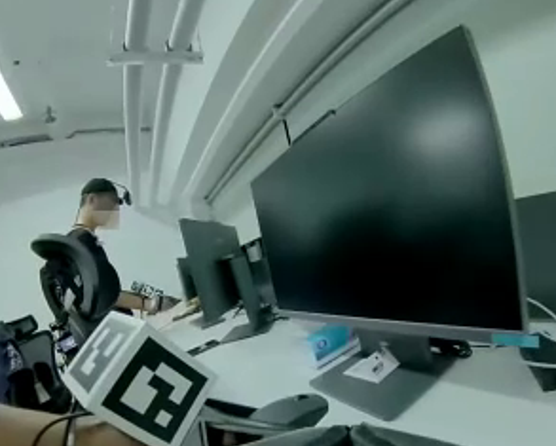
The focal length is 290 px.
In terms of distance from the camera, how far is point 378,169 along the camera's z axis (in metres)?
0.339

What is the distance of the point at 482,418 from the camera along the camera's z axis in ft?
0.751

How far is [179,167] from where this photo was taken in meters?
2.643

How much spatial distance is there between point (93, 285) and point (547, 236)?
2.467 ft

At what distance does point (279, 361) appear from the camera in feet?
2.158

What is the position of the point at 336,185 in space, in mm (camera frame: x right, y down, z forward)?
(83, -57, 415)

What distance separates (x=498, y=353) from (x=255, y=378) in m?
0.512

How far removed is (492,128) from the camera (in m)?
0.212

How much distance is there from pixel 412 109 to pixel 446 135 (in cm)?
5.4

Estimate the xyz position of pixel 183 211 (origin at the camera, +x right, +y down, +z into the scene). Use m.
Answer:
(-1.091, -0.147, 3.412)

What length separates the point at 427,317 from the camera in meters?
0.286

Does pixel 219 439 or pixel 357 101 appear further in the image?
pixel 357 101

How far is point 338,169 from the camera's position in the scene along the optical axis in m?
0.407

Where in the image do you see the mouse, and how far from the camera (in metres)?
[274, 410], 0.259 metres

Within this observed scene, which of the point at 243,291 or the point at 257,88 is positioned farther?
the point at 257,88

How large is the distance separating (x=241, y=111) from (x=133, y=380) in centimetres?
159.0

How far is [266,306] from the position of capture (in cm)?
117.9

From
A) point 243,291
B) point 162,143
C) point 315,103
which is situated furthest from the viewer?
point 162,143
